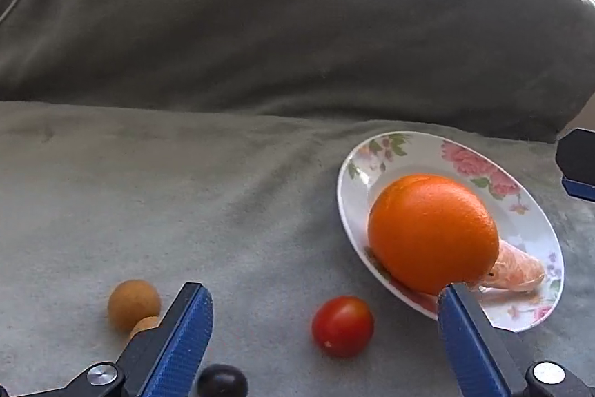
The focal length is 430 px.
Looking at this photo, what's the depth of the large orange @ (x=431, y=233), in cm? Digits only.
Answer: 20.6
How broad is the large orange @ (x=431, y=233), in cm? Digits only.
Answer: 6.2
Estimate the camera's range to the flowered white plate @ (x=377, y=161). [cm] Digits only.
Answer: 30.6
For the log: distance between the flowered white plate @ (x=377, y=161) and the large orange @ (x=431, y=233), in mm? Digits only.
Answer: 109
